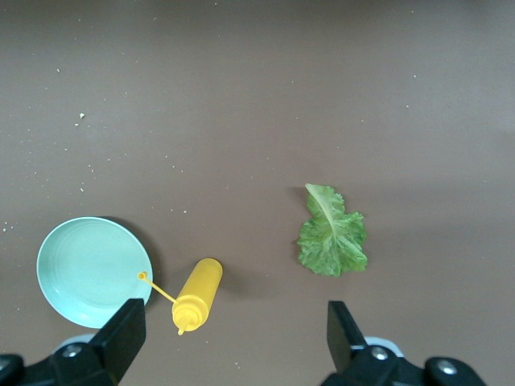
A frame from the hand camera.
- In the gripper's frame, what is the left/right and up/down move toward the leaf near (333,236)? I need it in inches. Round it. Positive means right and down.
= 5, 2
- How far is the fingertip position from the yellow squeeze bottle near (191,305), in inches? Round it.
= 10
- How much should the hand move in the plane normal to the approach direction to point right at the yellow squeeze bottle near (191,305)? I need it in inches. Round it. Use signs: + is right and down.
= -3, 4
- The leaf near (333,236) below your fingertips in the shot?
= no
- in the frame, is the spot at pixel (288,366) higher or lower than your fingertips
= lower
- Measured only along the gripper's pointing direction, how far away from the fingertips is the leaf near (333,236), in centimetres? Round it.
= 33
